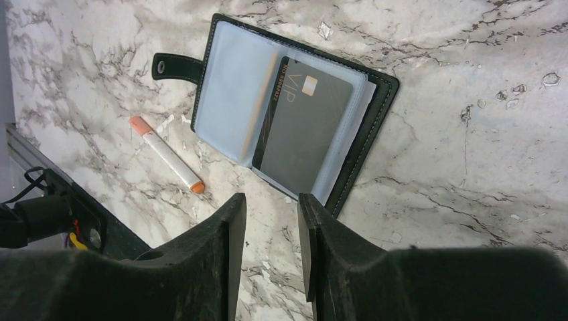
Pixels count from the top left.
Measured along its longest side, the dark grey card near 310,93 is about eight centimetres.
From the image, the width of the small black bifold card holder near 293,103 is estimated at ten centimetres.
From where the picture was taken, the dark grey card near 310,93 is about eighteen centimetres away.
